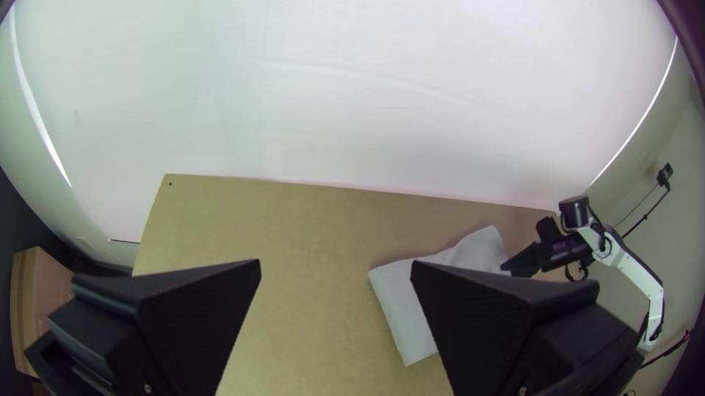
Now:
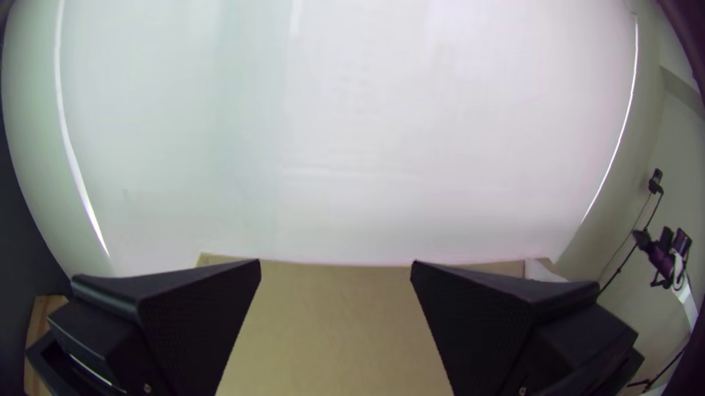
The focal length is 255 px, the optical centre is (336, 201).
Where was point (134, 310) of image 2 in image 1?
on the gripper
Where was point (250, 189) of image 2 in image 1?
[222, 88]
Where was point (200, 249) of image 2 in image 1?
[165, 170]
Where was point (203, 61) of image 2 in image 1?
out of view
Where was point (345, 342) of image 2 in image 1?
[337, 291]
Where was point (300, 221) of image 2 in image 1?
[287, 130]
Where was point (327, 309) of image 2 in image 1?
[317, 244]
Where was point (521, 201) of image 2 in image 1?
[546, 144]
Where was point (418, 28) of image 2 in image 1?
out of view
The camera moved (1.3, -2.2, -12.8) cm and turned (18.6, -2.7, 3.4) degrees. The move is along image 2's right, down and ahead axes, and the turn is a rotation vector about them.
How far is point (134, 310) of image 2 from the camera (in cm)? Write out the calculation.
In image 1: it moves with the camera, so can't triangulate
Depth by eye ≈ 3.6 cm
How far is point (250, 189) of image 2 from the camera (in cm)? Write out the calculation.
In image 1: (222, 88)
Lens distortion: too large to triangulate
Depth by eye ≈ 50.5 cm
